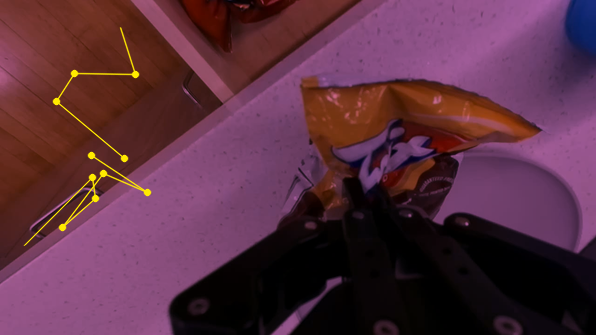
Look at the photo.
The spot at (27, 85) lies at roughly 100 cm from the camera.
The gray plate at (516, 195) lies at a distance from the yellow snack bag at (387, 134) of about 20 cm.
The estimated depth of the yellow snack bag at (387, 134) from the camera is 14 cm.
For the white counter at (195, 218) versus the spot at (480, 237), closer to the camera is the spot at (480, 237).
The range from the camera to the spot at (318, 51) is 21 cm.
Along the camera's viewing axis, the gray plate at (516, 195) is 28 cm out.
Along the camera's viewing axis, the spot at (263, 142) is 24 cm out.
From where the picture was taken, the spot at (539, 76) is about 23 cm away.
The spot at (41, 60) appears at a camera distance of 97 cm.
